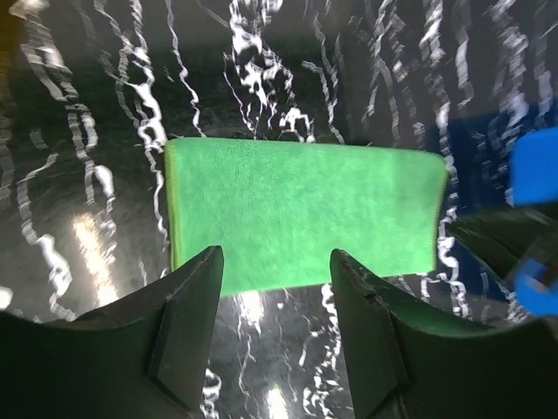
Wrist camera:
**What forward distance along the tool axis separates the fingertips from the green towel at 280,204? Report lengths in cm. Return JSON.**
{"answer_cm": 13.7}

